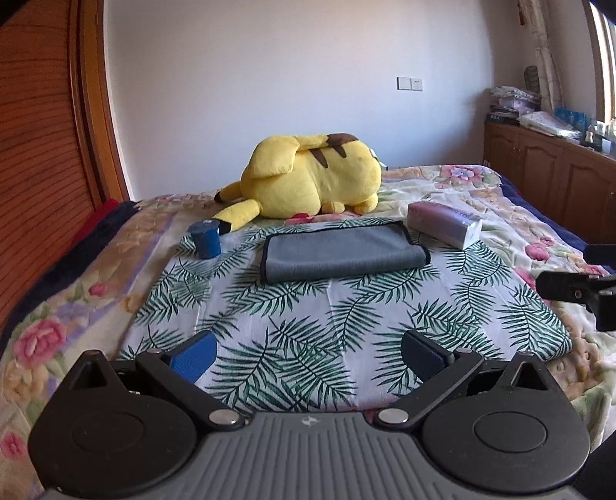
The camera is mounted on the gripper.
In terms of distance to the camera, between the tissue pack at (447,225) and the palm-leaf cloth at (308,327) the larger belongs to the tissue pack.
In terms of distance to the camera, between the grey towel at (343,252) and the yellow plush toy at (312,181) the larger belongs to the yellow plush toy.
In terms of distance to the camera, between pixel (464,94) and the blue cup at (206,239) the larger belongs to pixel (464,94).
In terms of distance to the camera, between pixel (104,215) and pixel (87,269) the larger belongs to pixel (104,215).
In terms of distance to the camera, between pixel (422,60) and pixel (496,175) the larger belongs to pixel (422,60).
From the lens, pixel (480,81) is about 1304 mm away.
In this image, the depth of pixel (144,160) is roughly 1501 mm.
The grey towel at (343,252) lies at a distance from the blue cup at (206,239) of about 252 mm.
